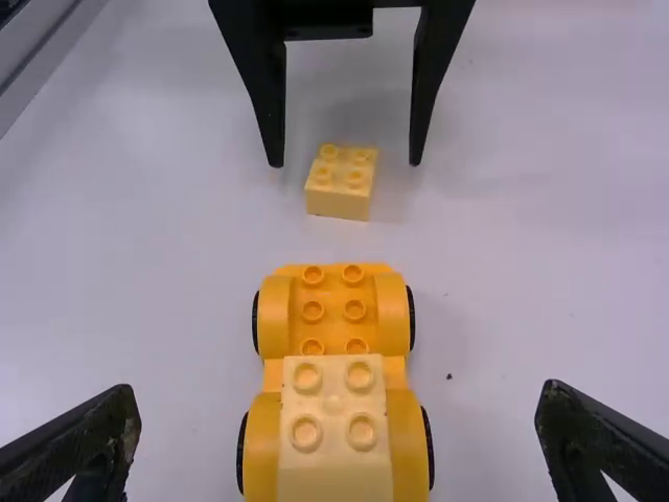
- width of the loose block near <342, 183>: 32 mm
- the loose block near <342, 183> vs the pale yellow block near <335, 418> farther: The loose block
